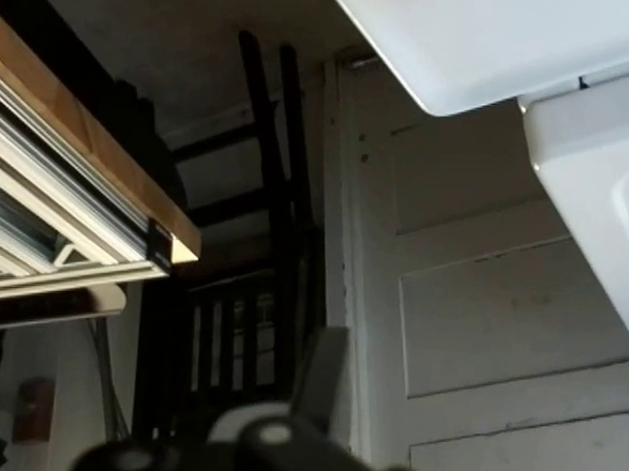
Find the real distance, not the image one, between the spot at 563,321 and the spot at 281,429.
That's roughly 1.33 metres.
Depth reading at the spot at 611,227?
0.52 metres or so.
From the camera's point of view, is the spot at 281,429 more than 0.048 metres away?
yes
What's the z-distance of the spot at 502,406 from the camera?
1.36 metres or so.
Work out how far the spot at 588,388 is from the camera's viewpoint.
Roughly 1.30 metres.
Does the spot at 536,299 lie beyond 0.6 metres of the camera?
yes
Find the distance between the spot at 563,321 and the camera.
Around 1.36 metres.
